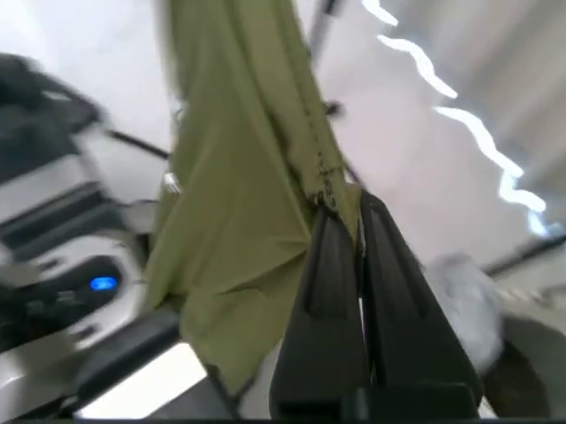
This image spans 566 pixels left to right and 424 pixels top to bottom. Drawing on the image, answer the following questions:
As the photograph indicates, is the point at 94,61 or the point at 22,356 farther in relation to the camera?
the point at 94,61

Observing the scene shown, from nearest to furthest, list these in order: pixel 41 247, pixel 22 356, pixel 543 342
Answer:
pixel 22 356
pixel 41 247
pixel 543 342

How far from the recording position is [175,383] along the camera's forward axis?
0.47 meters

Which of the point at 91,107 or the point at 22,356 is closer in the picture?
the point at 22,356

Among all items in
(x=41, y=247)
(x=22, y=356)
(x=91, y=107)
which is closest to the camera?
(x=22, y=356)

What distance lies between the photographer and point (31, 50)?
1276 mm

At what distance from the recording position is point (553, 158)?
1189 mm

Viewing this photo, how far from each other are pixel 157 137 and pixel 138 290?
79.9cm

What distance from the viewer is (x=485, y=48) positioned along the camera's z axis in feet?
4.20

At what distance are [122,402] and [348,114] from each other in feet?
3.89

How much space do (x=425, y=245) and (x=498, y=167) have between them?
1.628 feet

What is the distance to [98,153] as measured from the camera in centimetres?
116.6

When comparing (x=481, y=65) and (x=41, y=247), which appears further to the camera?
(x=481, y=65)

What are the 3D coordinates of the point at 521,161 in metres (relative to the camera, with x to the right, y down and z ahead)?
(0.886, -0.186, 1.342)

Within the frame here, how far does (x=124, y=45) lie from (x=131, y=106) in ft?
0.84

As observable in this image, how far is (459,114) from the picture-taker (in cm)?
146.2

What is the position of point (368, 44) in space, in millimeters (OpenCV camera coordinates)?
(359, -703, 1577)

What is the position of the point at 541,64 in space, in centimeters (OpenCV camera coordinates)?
(82.4, -47.2, 114.1)

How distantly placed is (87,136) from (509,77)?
1.39 m

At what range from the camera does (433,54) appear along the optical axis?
1506 mm

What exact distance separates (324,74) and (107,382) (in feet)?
4.21

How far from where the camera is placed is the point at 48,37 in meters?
1.31

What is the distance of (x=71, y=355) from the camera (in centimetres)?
48.3
